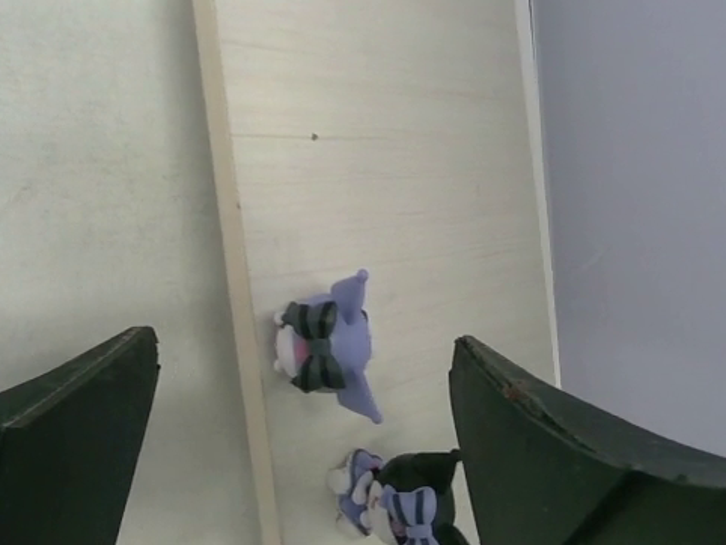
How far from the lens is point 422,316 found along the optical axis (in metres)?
0.285

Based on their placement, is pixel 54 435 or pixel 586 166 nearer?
pixel 54 435

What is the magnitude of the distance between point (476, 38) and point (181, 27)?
0.510 feet

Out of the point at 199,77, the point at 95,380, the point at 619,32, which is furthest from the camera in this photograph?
the point at 619,32

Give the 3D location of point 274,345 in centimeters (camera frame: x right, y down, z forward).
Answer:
(-3.4, 2.8, 22.7)

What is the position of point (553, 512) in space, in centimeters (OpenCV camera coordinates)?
(2.7, 3.4, 8.4)

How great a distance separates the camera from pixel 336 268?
0.823 feet

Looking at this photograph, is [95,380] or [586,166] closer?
[95,380]

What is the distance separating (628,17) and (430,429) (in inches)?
14.87

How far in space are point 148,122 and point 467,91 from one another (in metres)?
0.164

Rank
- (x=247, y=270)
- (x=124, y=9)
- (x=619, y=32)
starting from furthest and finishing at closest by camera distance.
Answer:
(x=619, y=32), (x=124, y=9), (x=247, y=270)

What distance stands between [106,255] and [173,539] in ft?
0.434

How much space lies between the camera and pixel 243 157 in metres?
0.222

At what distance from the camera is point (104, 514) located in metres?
0.111

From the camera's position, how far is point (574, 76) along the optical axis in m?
0.508

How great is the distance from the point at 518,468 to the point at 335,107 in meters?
0.191

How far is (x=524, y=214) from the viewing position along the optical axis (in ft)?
1.137

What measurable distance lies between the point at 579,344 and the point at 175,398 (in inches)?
15.23

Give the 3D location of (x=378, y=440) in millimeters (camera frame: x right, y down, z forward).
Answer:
(7, 74, 261)

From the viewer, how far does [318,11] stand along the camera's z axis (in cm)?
25.0

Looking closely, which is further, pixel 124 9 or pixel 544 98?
pixel 544 98

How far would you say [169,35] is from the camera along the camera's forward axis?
0.272 metres

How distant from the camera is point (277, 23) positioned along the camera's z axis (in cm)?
23.6
